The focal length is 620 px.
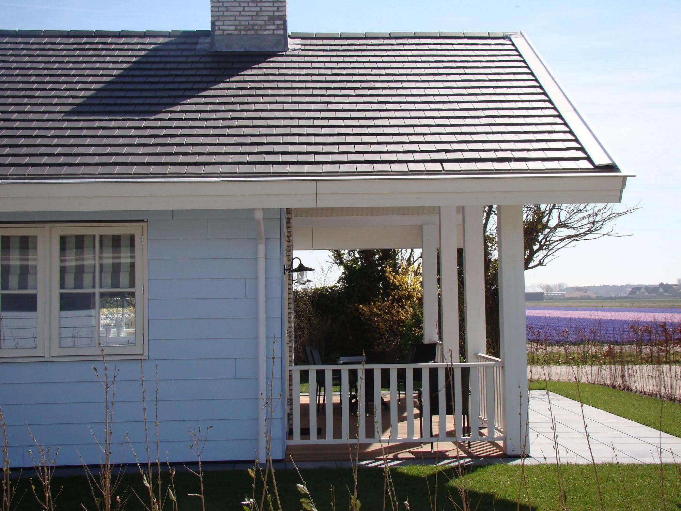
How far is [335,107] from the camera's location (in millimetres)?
7141

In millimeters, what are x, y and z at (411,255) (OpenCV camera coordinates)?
(2161, 0, 18859)

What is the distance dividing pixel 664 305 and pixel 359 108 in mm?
36045

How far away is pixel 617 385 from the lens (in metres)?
11.4

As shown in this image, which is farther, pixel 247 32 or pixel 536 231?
pixel 536 231

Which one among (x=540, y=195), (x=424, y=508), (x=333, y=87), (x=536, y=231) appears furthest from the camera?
(x=536, y=231)

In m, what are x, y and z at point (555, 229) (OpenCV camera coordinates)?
(4.74, -0.56, 13.66)

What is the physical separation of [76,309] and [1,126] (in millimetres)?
2210

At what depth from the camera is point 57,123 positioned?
662 centimetres

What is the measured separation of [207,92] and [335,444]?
4.39 meters

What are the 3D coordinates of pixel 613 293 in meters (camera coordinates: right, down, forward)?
(21.20, 2.96, 48.03)

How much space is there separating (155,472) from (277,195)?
280 centimetres

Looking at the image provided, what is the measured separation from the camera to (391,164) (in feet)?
19.7

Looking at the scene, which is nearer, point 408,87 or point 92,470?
point 92,470

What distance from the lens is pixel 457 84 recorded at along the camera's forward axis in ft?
25.6

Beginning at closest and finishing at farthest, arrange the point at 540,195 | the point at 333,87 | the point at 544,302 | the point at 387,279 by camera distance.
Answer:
1. the point at 540,195
2. the point at 333,87
3. the point at 387,279
4. the point at 544,302

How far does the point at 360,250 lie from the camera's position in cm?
1742

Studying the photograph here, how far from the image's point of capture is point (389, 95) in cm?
753

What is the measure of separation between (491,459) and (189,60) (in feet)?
20.4

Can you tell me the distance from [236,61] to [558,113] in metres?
4.23

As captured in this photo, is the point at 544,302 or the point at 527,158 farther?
the point at 544,302

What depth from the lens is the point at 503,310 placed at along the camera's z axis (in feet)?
20.4

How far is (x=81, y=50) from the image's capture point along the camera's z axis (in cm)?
855
